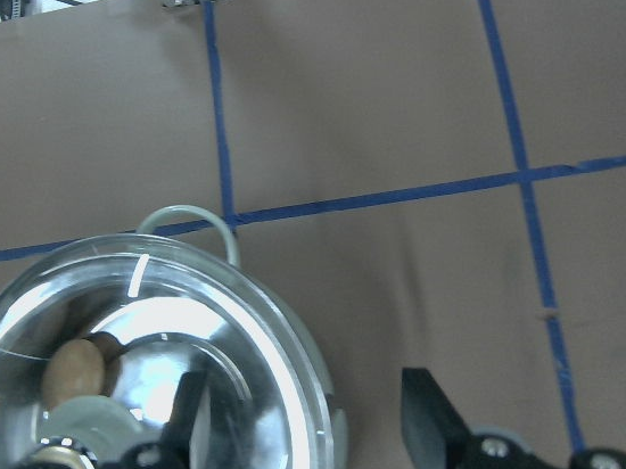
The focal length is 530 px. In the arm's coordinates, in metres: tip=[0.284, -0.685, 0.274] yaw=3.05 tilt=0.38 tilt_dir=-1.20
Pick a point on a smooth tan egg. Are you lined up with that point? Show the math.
Smooth tan egg: at (75, 368)
Where the gripper would land: (341, 358)
Offset right in the image ≈ -0.186 m
Offset up in the image ≈ -0.001 m
Image right, in the arm's axes = (cos(yaw), sin(yaw)) = (cos(3.05), sin(3.05)) = (-0.996, 0.091)
Image up, in the arm's axes = (-sin(yaw), cos(yaw)) = (-0.091, -0.996)
Move = offset right × image right + offset up × image up = -0.186 × (-0.996, 0.091) + (-0.001) × (-0.091, -0.996) = (0.185, -0.016) m
Target = tip + move = (0.284, -0.685) + (0.185, -0.016) = (0.469, -0.701) m
Length of the move = √(0.185² + (-0.016)²) = 0.186 m
Lined up (within 0.02 m)? 0.186 ≥ 0.02, so no
